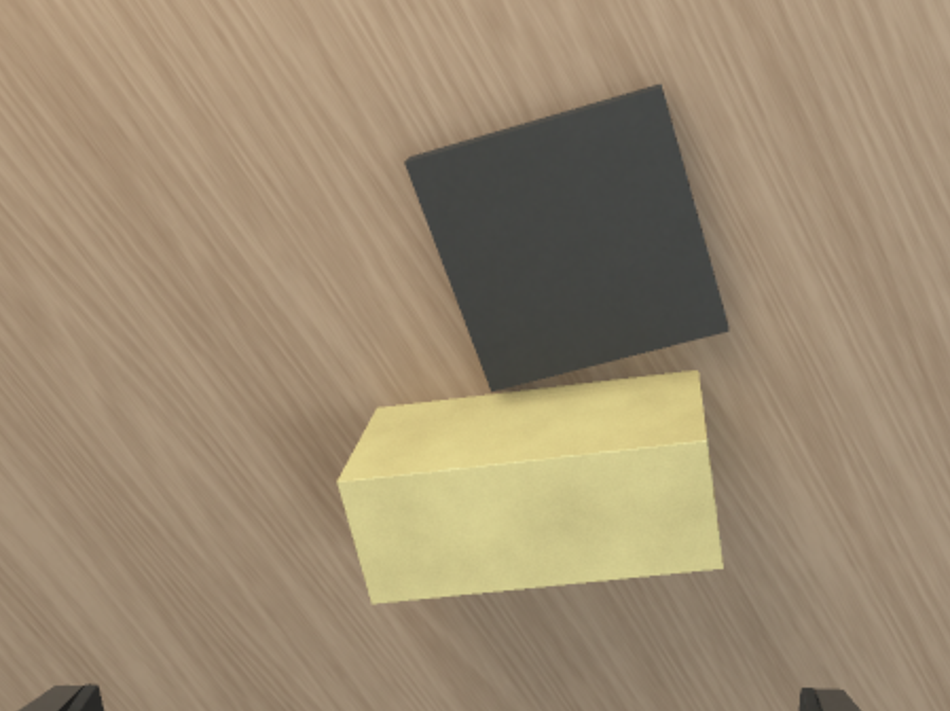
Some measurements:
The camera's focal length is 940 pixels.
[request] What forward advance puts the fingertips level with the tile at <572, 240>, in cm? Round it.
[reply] That'd be 22 cm.
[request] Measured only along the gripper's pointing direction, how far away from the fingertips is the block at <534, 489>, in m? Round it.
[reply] Estimated 0.18 m.
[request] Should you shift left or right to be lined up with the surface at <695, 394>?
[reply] Right, I think.
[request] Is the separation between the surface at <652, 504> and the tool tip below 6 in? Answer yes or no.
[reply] no
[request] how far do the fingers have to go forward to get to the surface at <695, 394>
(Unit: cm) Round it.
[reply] 21 cm or so.
